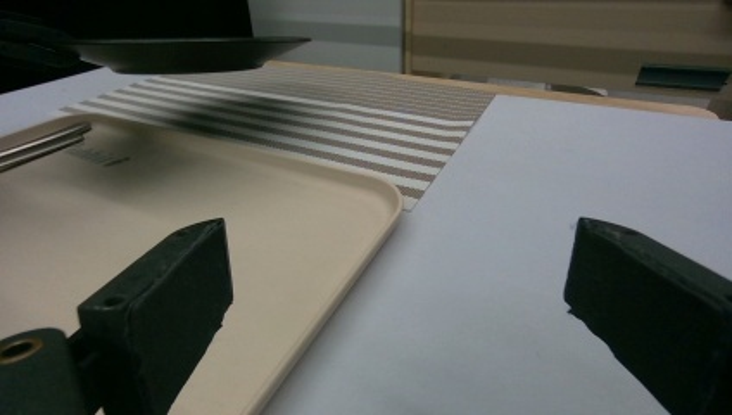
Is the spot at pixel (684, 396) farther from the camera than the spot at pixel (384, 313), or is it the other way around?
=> The spot at pixel (384, 313)
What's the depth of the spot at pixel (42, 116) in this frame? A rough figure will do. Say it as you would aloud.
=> Seventeen inches
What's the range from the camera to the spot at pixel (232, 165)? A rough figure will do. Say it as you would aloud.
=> Twelve inches
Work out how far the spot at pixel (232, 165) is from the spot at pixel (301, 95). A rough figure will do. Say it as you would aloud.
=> Seven inches
